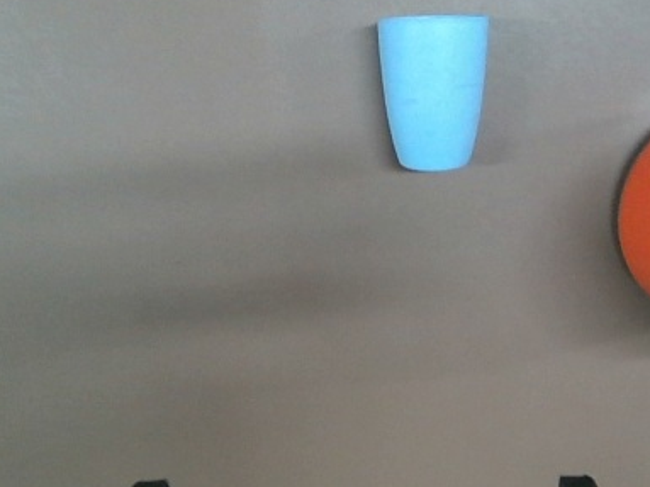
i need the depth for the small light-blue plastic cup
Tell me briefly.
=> Somewhere near 428 millimetres.
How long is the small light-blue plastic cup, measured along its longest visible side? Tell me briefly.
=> I'd put the small light-blue plastic cup at 107 millimetres.
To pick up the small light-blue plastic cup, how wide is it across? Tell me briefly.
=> 68 millimetres, roughly.
